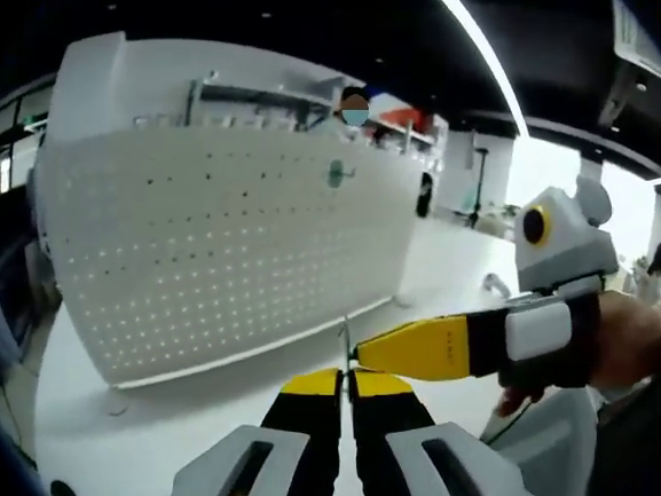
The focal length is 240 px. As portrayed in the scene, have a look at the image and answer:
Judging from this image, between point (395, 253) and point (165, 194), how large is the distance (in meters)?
0.506

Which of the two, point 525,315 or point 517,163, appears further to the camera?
point 517,163

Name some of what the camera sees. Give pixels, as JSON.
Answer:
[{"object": "thin metal hook", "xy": [346, 340]}, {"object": "white desk", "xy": [143, 431]}]

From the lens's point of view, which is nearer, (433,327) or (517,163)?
(433,327)

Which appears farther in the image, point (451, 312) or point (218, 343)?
point (451, 312)

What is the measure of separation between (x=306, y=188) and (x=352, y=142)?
0.391ft

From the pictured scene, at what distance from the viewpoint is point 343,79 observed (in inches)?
96.95

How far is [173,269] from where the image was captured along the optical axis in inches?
10.80

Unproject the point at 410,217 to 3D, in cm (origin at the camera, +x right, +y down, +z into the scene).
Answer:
(19.7, -7.7, 57.7)

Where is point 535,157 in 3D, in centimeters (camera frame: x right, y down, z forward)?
(411.4, -188.3, 335.9)

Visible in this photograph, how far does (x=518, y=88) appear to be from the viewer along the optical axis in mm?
2259

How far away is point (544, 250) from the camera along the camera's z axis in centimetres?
10.5

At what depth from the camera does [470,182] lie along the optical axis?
14.144 ft

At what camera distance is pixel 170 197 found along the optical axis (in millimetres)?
246

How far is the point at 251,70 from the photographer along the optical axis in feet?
7.182

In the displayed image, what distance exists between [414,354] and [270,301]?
1.116ft

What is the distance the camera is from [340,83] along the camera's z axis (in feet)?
8.130

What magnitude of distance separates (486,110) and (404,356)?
17.459ft
